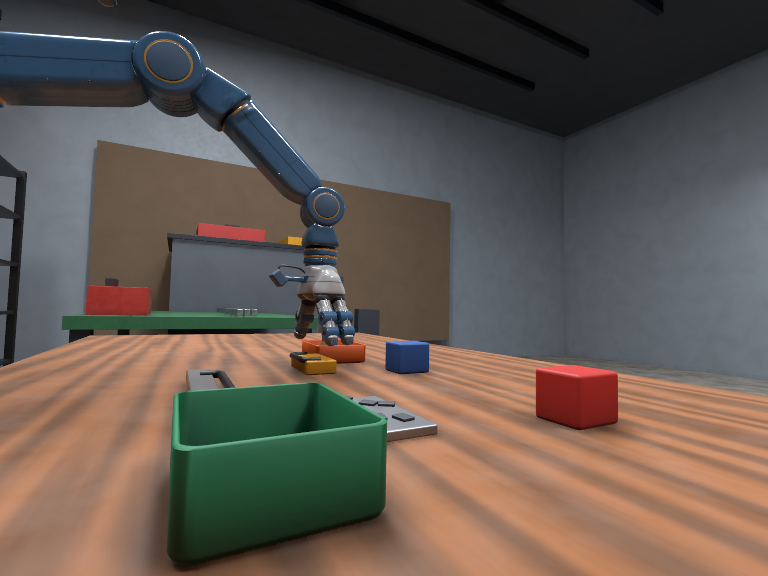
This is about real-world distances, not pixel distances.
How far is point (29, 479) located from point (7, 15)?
23.083ft

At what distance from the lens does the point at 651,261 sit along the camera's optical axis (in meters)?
7.457

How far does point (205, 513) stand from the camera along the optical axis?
15.9cm

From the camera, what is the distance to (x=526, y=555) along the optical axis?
17.1cm

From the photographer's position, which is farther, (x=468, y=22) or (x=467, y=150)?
(x=467, y=150)

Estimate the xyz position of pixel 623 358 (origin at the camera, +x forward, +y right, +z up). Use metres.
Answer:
(7.843, 4.778, -1.407)

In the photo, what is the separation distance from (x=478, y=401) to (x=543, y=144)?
9834mm

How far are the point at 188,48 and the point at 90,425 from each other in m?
0.547

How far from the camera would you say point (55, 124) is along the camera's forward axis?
15.955 ft

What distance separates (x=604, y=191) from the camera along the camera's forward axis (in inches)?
328.67

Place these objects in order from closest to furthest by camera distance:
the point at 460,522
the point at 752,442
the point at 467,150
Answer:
1. the point at 460,522
2. the point at 752,442
3. the point at 467,150

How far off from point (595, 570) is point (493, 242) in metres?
8.357

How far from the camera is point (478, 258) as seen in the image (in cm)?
795.3

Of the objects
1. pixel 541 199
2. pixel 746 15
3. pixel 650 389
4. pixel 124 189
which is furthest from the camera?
pixel 541 199

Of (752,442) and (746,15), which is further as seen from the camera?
(746,15)

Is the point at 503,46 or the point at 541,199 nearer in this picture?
the point at 503,46

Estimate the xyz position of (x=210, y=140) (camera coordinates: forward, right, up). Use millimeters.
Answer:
(5687, -2510, 2134)

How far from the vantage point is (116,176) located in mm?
5012

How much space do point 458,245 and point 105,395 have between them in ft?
24.785

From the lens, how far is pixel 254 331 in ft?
14.701

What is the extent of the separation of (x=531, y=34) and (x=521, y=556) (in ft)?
23.768

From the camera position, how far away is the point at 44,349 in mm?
4734

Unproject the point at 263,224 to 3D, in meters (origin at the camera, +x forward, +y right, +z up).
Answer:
(5.846, -1.792, 0.944)
